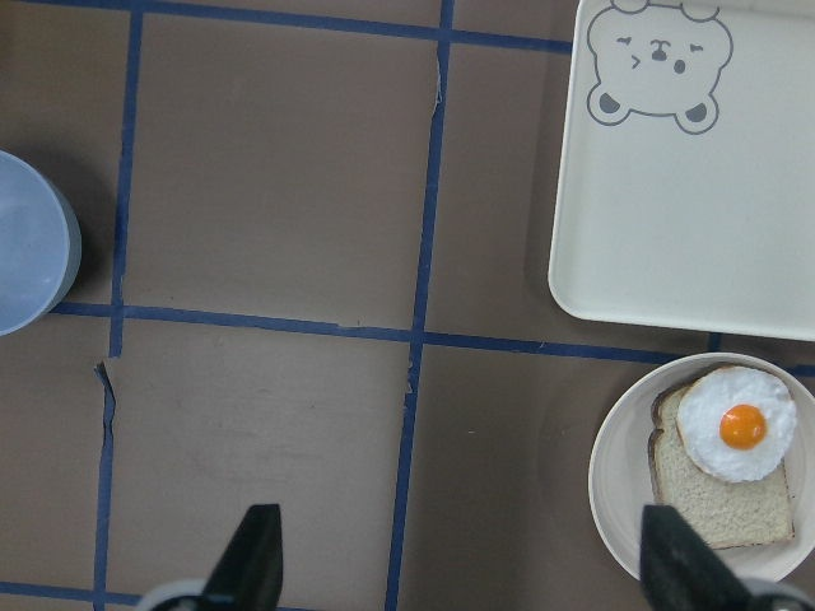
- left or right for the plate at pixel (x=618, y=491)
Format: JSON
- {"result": "right"}
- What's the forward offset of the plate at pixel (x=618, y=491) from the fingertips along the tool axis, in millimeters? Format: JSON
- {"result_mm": 307}
